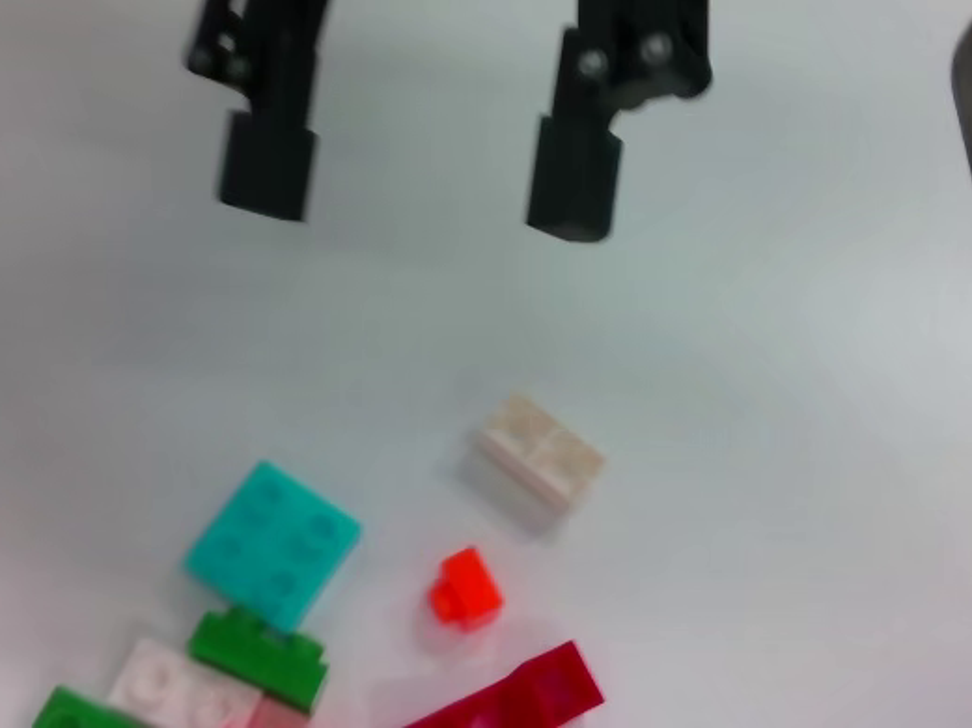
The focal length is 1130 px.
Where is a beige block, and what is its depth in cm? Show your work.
Pixel: (538, 454)
Edge pixels: (492, 416), (587, 492)
Size in pixels = sqrt((587 - 492)^2 + (492 - 416)^2) = 122 px
Physical size: about 3.0 cm
Depth = focal length * physical size / size in pixels = 1130 * 3.0 / 122 = 27.8 cm
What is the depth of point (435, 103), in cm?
34.9
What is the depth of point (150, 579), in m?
0.27
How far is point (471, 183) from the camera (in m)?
0.34
